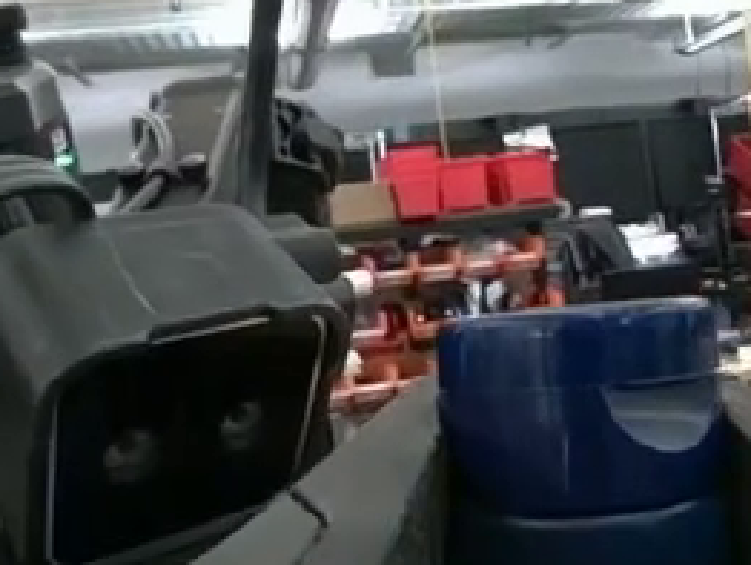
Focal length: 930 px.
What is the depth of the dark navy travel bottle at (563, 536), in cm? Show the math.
Real size ≈ 2.6 cm
Edge pixels: (452, 540), (727, 532)
Size in pixels = √((727 − 452)² + (540 − 532)²) = 275 px
Distance from the camera = focal length × real size / size in pixels = 930 × 2.6 / 275 = 8.8 cm
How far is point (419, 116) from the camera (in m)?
5.051
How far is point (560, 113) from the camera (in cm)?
514.1
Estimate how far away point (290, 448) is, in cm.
15.8
